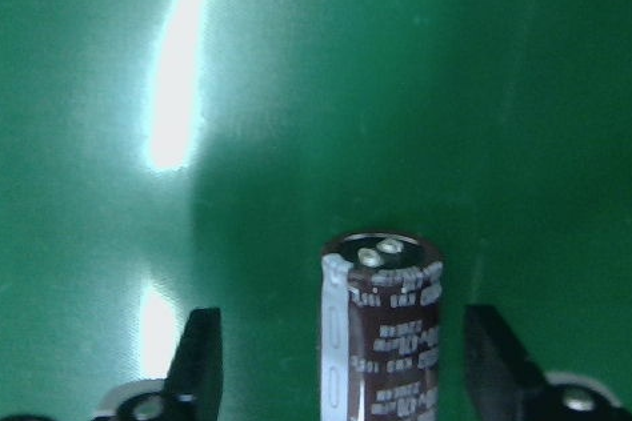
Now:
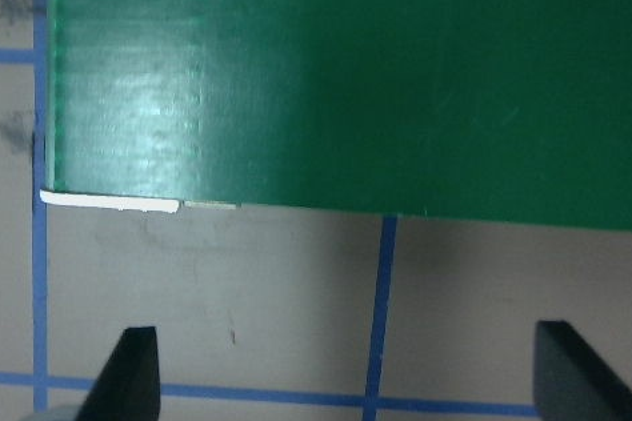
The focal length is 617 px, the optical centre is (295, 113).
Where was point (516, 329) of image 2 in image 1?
out of view
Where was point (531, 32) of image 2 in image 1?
out of view
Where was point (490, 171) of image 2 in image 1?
out of view
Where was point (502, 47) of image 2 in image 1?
out of view
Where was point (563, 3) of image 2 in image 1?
out of view
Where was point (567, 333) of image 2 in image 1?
on the gripper
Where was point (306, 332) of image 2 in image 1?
out of view
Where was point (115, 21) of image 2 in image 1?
[59, 109]
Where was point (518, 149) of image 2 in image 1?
out of view
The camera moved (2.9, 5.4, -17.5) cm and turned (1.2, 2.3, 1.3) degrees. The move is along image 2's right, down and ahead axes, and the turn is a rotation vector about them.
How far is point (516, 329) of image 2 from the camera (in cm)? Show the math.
Match in image 1: out of view, so can't triangulate
Depth ≈ 43.8 cm
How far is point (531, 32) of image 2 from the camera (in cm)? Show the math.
Match in image 1: out of view, so can't triangulate
Depth ≈ 33.9 cm
